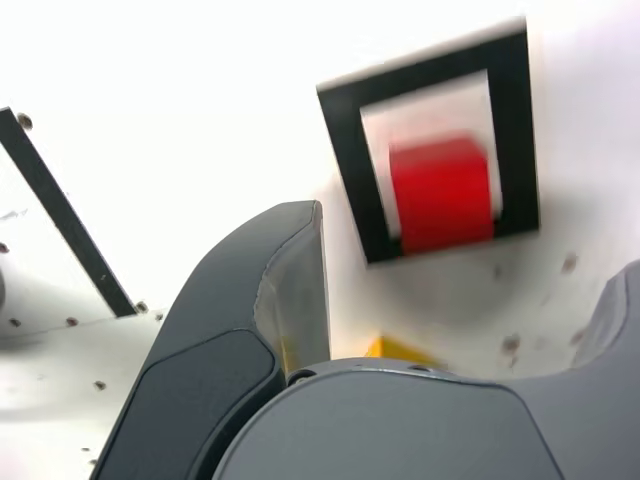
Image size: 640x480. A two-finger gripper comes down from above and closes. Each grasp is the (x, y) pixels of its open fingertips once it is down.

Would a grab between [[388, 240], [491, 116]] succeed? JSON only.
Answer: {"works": true}

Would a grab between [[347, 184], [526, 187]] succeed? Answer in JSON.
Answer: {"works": true}

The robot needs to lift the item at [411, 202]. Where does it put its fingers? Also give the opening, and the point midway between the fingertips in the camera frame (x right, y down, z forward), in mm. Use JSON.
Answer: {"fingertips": [[373, 195], [502, 178]], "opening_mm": 62, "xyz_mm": [59, -26, 192]}

